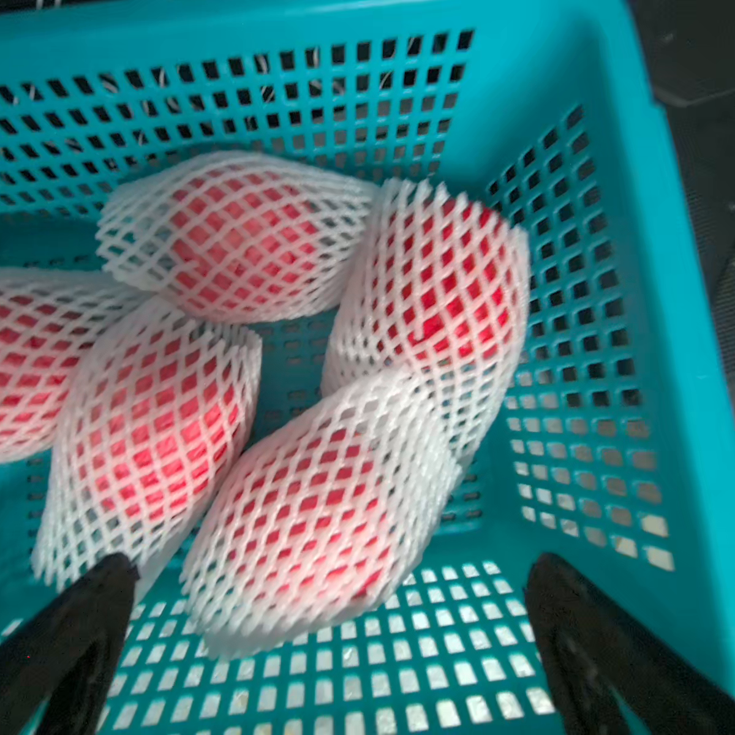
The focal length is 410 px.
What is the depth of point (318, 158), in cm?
21.2
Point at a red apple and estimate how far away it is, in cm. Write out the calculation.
Pixel: (162, 440)
Edge pixels: (140, 377), (184, 513)
Size in the image = √((184 - 140)² + (513 - 377)²) = 143 px
Real size ≈ 5.7 cm
Depth = focal length · real size / size in the image = 410 · 5.7 / 143 = 16.3 cm
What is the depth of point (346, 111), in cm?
18.9
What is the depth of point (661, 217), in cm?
14.2
